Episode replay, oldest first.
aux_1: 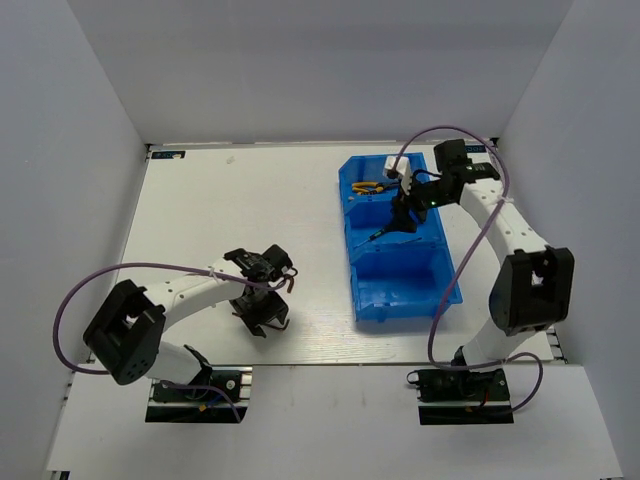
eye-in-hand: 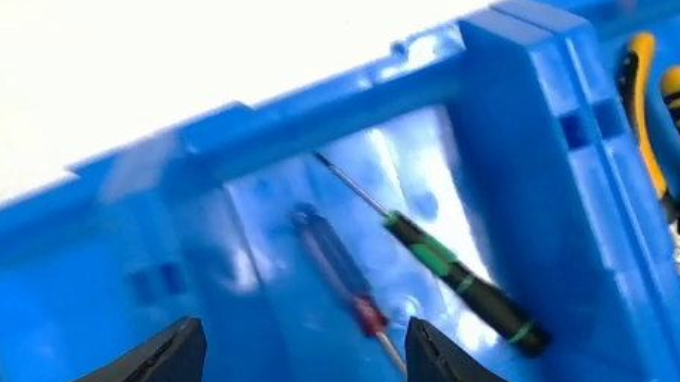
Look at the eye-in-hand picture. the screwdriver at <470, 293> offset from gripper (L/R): 0.07 m right
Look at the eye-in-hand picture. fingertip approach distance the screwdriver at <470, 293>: 0.09 m
